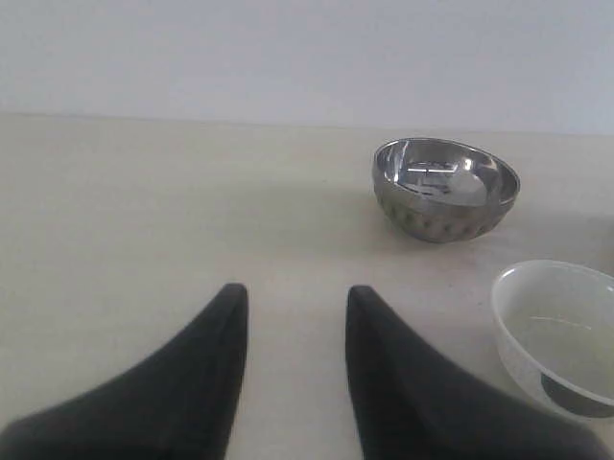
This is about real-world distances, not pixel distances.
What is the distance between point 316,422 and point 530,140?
567mm

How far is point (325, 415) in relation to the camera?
0.301m

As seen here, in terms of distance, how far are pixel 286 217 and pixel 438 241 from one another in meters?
0.152

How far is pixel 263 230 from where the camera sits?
0.462 m

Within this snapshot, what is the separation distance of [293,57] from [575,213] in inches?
15.42

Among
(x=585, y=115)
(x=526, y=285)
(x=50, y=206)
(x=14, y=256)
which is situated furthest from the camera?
(x=585, y=115)

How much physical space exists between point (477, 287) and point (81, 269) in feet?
1.110

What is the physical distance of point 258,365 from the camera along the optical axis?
33.3cm

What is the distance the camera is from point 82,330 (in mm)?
349

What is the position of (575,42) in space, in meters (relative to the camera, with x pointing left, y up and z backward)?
(-0.359, 0.221, -0.635)

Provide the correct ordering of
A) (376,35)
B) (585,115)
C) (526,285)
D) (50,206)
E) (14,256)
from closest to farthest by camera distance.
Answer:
(526,285) < (14,256) < (50,206) < (376,35) < (585,115)

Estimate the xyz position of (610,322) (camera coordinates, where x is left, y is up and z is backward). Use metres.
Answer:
(-0.220, -0.082, -0.343)

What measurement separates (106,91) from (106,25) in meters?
0.091

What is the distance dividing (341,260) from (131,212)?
21.6 centimetres

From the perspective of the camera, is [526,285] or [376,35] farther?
[376,35]

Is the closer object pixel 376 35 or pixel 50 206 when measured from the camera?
pixel 50 206

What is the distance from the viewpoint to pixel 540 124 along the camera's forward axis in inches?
27.96

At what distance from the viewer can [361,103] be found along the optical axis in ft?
2.226

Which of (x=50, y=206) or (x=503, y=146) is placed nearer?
(x=50, y=206)

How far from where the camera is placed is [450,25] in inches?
24.14

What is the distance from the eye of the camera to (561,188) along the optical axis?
580 mm

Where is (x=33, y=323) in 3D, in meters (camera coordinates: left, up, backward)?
(0.200, -0.084, -0.351)

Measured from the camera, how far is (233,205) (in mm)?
497
